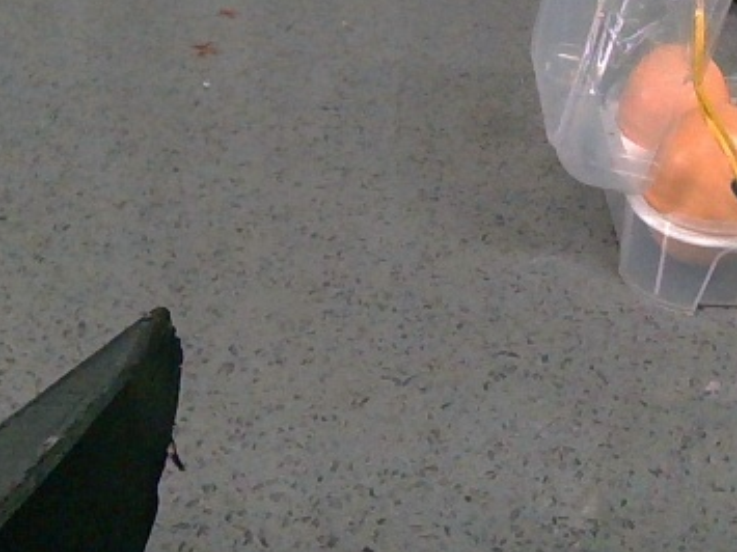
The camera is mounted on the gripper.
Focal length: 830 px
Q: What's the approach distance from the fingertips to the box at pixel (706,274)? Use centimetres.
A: 13.5
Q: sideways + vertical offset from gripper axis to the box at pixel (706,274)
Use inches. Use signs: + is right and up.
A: (+3.0, -3.7)
